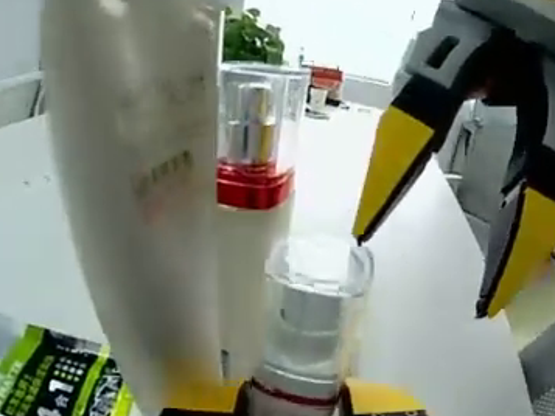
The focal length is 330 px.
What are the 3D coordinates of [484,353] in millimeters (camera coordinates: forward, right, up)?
(202, 163, -112)

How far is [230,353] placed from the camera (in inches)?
5.58

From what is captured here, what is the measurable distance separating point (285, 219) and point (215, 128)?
50 mm

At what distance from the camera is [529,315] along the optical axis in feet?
4.581

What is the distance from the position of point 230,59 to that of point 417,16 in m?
1.838

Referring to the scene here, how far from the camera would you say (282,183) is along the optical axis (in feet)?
0.387

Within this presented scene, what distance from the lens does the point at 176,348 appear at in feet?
0.276

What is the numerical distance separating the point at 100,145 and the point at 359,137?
85.8 centimetres

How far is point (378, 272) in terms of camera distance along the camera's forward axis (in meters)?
0.292

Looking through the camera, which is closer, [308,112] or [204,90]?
[204,90]

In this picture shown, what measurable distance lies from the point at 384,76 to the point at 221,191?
2.380 m

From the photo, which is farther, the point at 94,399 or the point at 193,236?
the point at 94,399

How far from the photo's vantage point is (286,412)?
90mm

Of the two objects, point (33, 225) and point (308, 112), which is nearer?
point (33, 225)

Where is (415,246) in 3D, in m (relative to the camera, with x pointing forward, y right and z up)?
(0.346, 0.156, -0.041)

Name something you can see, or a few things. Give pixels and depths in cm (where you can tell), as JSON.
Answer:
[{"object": "cream tube", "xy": [137, 157], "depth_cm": 5.9}, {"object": "clear cap", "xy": [311, 312]}]

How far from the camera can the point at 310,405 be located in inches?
3.45

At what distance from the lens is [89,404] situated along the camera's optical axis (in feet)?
0.445
